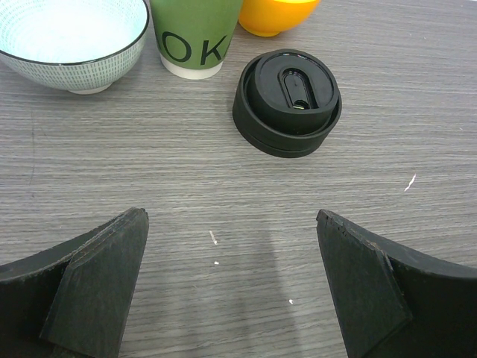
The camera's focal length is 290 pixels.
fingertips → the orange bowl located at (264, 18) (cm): 22.0
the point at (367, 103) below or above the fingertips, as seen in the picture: above
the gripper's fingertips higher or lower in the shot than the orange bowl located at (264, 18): lower
